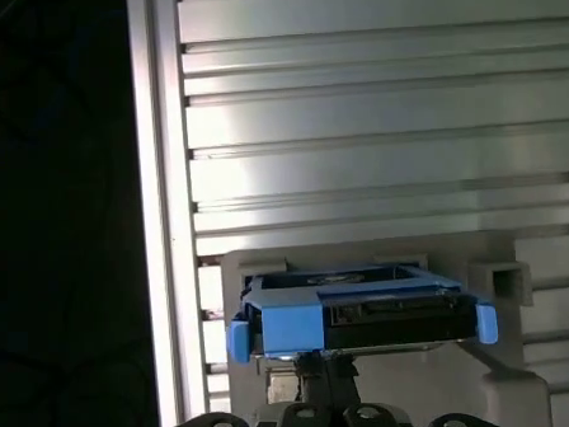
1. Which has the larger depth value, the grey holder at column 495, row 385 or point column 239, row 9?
point column 239, row 9
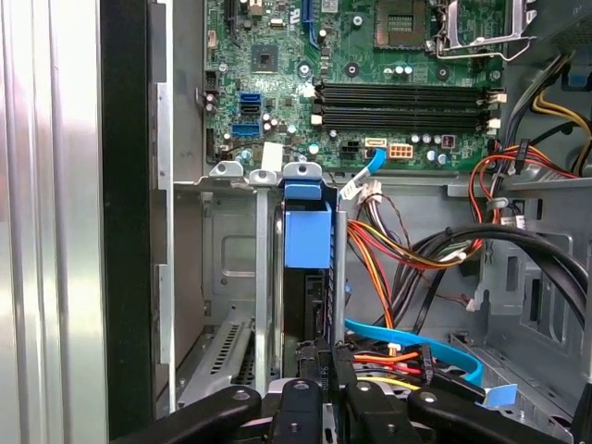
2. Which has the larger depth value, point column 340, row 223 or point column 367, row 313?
point column 367, row 313
